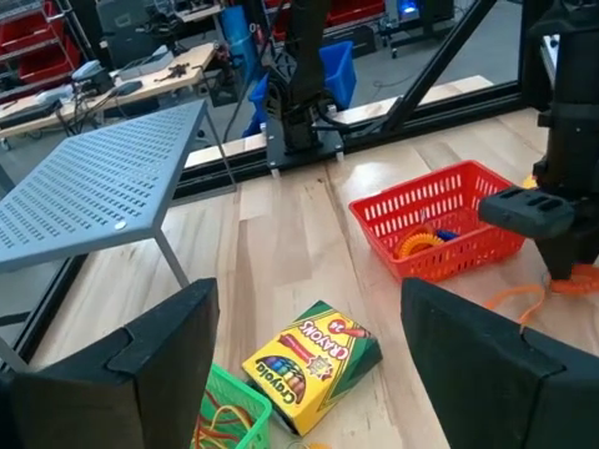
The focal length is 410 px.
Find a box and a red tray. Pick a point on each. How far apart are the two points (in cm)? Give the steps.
Box: at (317, 357), depth ≈ 33.4 cm
Red tray: at (434, 200), depth ≈ 46.2 cm
Offset in the image plane ≈ 20.3 cm
Depth offset = 46.2 - 33.4 = 12.8 cm
Straight-line distance = sqrt(offset in the image plane^2 + depth offset^2) = sqrt(20.3^2 + 12.8^2) = 24.0 cm
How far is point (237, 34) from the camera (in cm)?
364.0
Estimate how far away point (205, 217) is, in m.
0.623
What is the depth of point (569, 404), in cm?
5.3
